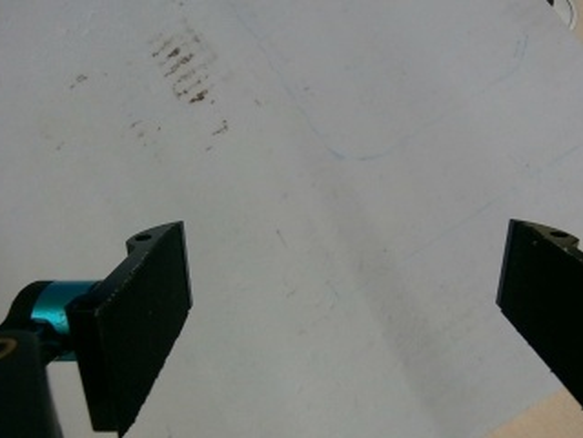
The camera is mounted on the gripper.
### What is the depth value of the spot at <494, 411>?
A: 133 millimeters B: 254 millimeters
B

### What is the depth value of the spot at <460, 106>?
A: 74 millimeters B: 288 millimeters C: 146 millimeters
B

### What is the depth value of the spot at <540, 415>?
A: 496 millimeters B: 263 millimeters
B

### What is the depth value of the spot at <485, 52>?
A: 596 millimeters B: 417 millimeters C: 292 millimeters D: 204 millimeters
C

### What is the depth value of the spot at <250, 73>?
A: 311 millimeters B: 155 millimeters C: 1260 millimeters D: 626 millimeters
A

